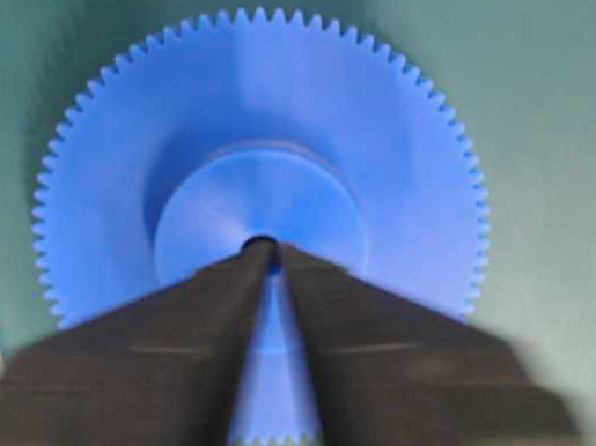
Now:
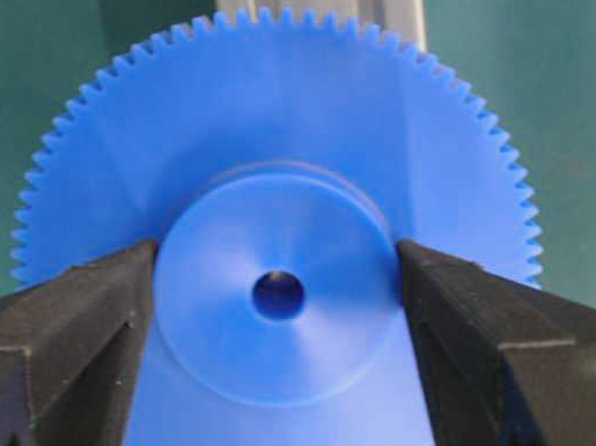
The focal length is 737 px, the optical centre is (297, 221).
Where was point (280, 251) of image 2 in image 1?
moved
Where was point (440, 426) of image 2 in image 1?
on the gripper
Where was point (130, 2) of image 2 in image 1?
out of view
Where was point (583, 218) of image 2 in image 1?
out of view
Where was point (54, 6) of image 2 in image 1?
out of view
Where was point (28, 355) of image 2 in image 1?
on the gripper
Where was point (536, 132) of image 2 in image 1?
out of view
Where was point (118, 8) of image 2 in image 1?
out of view
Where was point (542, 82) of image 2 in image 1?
out of view
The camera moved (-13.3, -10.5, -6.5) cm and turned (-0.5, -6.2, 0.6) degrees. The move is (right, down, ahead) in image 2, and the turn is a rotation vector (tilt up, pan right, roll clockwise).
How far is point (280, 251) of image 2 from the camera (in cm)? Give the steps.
In image 1: it moved, so can't triangulate
Depth ≈ 15.3 cm
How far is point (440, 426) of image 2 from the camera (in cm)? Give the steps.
In image 1: it moves with the camera, so can't triangulate
Depth ≈ 13.0 cm
